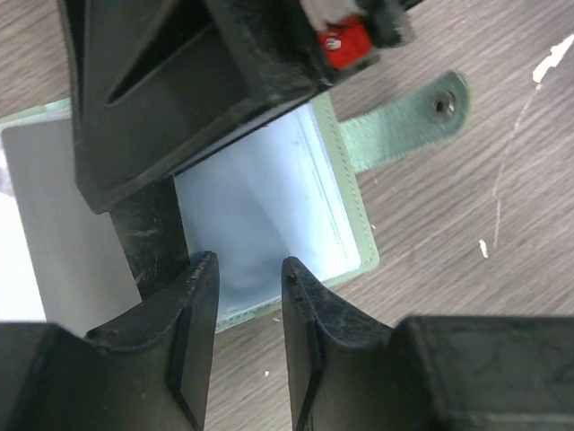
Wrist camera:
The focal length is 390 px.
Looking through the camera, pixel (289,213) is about 6.2 inches away.
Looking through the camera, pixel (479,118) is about 6.9 inches away.
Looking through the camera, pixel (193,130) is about 3.4 inches away.
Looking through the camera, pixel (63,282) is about 5.4 inches away.
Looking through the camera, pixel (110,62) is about 3.4 inches away.
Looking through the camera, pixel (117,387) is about 1.9 inches away.
